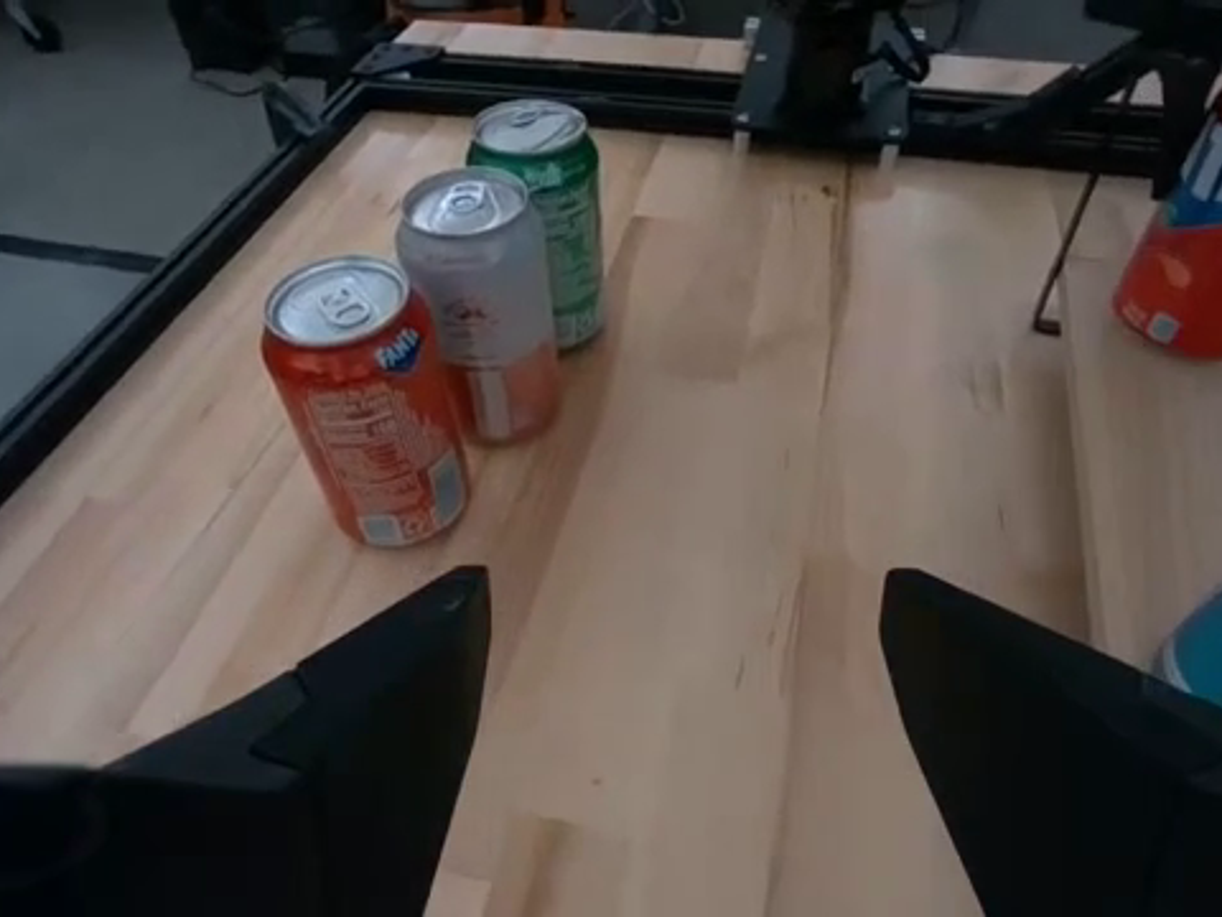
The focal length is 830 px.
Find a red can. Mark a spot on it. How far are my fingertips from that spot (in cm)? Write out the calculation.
Where the fingertips would meet: at (696, 610), depth ≈ 11.0 cm
Red can: at (350, 347), depth ≈ 29.4 cm
Ahead = object depth − fingertip depth = 29.4 − 11.0 = 18.4 cm
Right of the fingertips ≈ -10.6 cm
Down from the fingertips ≈ -6.1 cm
Total distance = √(ahead² + right² + down²) = √(18.4² + (-10.6)² + (-6.1)²) = 22.1 cm
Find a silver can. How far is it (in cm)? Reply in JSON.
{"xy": [469, 227], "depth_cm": 33.8}
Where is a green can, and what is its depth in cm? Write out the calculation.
Pixel: (530, 138)
Opposite edges: (507, 102), (600, 289)
Size in pixels = √((600 − 507)² + (289 − 102)²) = 209 px
Physical size ≈ 10.3 cm
Distance from the camera = focal length × physical size / size in pixels = 830 × 10.3 / 209 = 40.9 cm
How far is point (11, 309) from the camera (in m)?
1.927
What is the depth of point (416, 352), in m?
0.311
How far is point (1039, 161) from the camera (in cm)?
59.0
